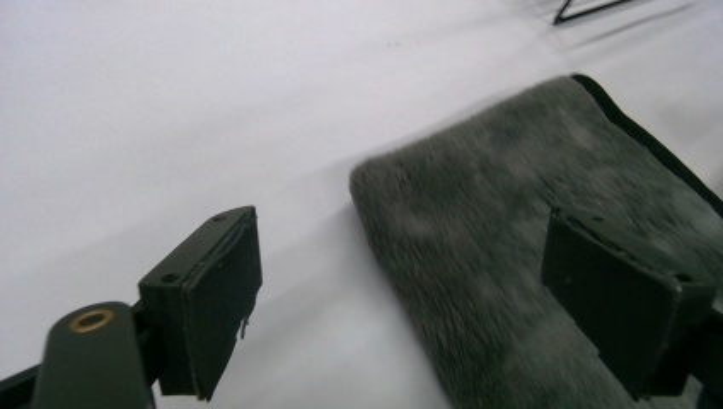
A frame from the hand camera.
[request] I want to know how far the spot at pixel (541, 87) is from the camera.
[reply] 0.19 m
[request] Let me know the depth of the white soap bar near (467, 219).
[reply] white soap bar not visible
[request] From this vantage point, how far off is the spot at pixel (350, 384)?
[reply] 0.13 m
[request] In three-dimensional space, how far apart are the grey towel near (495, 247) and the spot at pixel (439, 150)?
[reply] 0.05 m
